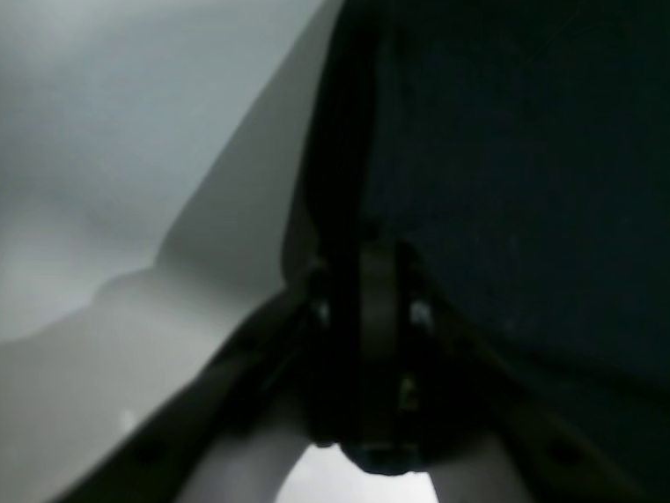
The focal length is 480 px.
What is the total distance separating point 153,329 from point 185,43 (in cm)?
8.7

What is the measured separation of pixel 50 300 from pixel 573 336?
184 mm

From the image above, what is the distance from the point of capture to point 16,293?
13.8 centimetres

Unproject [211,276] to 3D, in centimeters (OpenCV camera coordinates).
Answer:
(-4.0, 0.8, 15.7)

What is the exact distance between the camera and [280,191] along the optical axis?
0.164 metres

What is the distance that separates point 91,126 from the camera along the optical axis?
140 millimetres

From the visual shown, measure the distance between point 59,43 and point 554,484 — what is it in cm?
15.5

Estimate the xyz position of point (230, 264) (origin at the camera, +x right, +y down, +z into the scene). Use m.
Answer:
(-0.034, 0.005, 0.158)

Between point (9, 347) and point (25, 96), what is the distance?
70 mm

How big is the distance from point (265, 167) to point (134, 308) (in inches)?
2.39

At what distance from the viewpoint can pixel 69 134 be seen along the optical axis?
0.139 metres

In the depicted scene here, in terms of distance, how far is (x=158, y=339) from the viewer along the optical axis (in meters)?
0.153

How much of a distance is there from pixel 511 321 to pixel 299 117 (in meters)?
0.108

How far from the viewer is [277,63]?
15.9 cm

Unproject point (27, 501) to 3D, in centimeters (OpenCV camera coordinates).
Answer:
(-9.1, 7.5, 14.2)

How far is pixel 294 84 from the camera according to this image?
0.163 meters

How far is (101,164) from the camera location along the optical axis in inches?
5.60

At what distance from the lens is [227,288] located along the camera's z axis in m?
0.159
